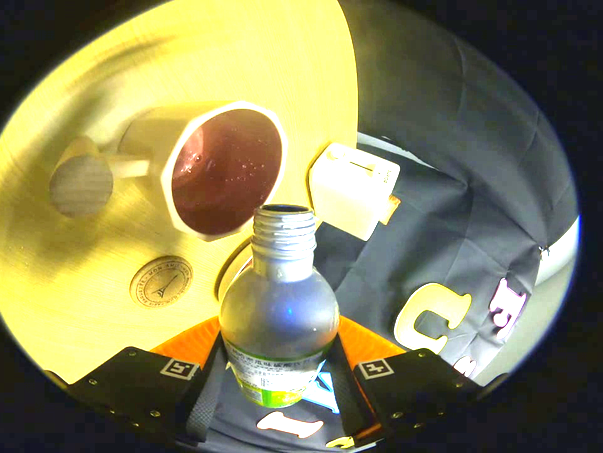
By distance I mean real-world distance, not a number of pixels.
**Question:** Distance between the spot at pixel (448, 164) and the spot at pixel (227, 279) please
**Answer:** 0.963 metres

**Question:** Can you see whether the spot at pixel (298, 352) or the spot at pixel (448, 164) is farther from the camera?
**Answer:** The spot at pixel (448, 164)

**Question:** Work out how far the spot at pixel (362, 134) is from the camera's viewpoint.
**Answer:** 0.838 metres

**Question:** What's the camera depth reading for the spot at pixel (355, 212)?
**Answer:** 0.435 metres

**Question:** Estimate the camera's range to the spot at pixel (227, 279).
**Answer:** 0.310 metres

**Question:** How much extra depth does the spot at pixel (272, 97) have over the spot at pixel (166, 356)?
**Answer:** 0.167 metres

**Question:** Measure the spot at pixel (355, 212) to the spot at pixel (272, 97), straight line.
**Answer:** 0.306 metres

